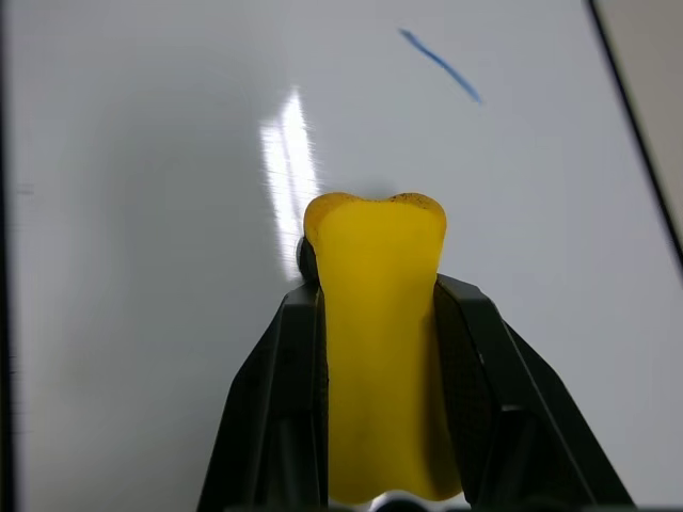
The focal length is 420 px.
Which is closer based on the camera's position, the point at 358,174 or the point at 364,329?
the point at 364,329

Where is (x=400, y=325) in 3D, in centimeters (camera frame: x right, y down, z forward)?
(1.3, 1.5, 8.7)

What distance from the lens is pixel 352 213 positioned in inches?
3.72

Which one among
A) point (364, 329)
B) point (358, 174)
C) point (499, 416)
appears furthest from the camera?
point (358, 174)

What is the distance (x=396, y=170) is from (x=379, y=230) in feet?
0.110

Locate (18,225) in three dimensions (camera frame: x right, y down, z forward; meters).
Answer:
(-0.073, -0.007, 0.095)

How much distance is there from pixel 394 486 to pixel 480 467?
0.022m

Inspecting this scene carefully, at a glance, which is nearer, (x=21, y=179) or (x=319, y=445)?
(x=319, y=445)

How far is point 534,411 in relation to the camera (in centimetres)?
6.1

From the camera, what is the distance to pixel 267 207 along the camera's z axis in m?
0.110

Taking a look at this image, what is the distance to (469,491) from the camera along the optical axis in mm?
71

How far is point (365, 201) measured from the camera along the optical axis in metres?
0.096

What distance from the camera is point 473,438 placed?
0.223ft

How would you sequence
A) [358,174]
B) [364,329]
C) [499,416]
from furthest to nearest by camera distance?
[358,174] > [364,329] > [499,416]

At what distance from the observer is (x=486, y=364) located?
67 mm

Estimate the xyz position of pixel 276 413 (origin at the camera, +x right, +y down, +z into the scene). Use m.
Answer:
(-0.009, 0.023, 0.061)

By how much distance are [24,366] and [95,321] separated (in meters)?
0.016

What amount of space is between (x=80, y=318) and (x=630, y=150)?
17.3 cm

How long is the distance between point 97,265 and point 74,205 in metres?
0.016

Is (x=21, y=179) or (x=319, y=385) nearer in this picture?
(x=319, y=385)

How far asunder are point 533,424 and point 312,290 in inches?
1.90

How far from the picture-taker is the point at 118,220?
3.96 inches

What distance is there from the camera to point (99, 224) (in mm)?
99
